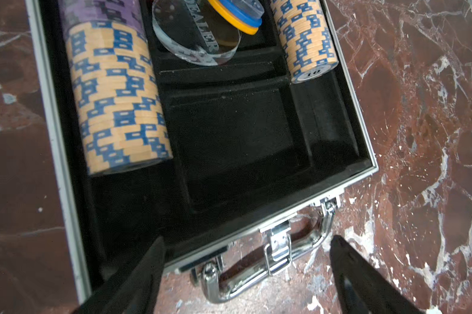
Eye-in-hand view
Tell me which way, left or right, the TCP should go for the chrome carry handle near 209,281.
Left.
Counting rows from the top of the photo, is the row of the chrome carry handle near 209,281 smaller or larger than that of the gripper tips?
Larger.
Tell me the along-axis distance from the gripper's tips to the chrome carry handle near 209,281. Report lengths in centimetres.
1.0 centimetres.
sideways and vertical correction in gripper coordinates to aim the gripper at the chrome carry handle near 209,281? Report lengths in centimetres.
Left by 2.2 centimetres, then down by 4.5 centimetres.
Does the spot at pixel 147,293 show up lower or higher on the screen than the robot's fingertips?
Lower.
